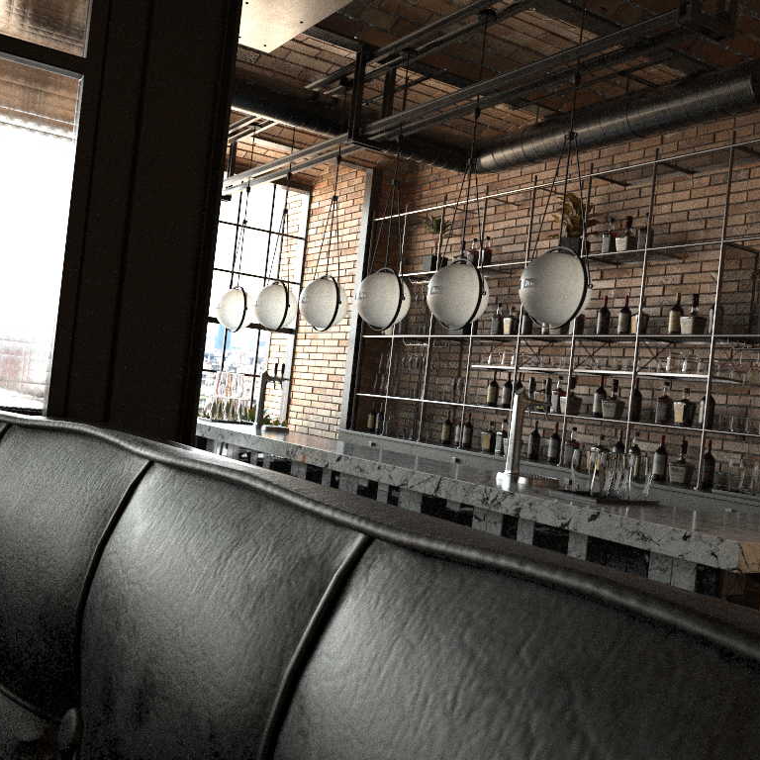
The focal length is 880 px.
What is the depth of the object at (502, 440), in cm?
700.2
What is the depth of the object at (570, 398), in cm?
640.1
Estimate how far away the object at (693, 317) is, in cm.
557.9
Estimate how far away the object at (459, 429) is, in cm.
750.1
